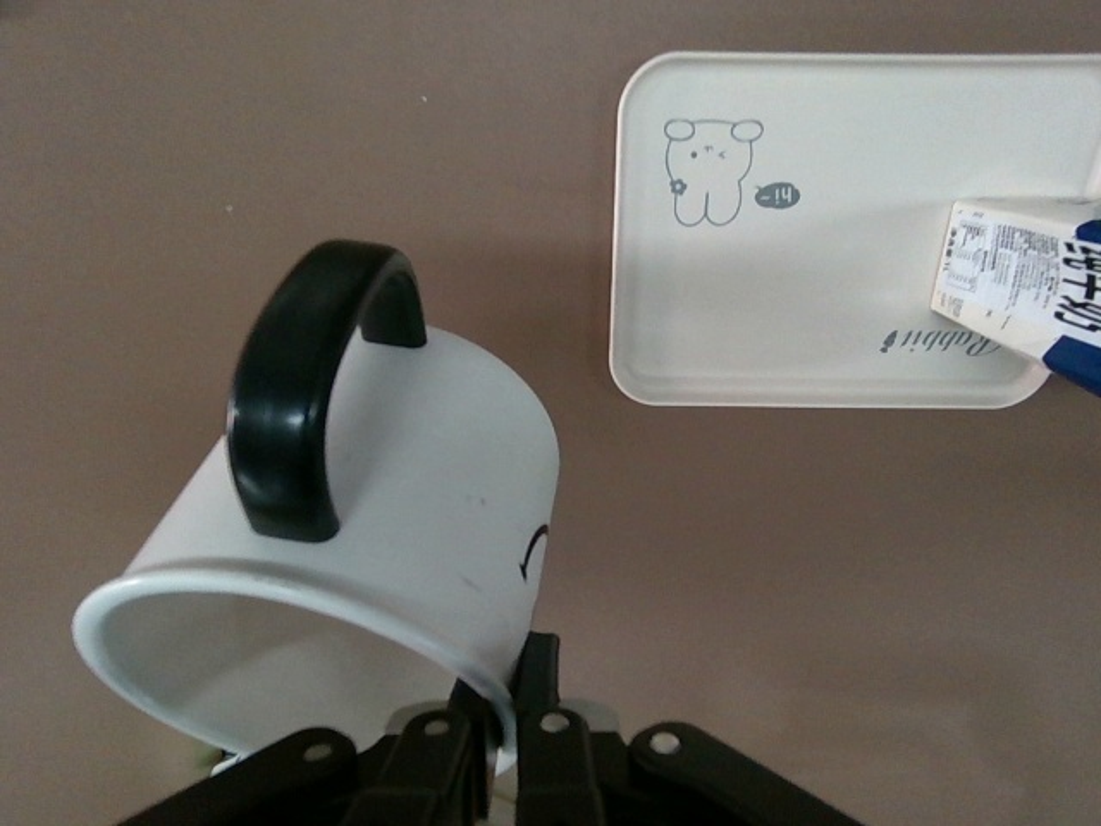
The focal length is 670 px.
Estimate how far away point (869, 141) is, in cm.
40.4
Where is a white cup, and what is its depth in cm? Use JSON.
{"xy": [341, 567], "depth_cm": 12.1}
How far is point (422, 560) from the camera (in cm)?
13.0
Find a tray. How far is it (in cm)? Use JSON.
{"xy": [788, 184], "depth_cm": 41.6}
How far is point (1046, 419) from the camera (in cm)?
48.1
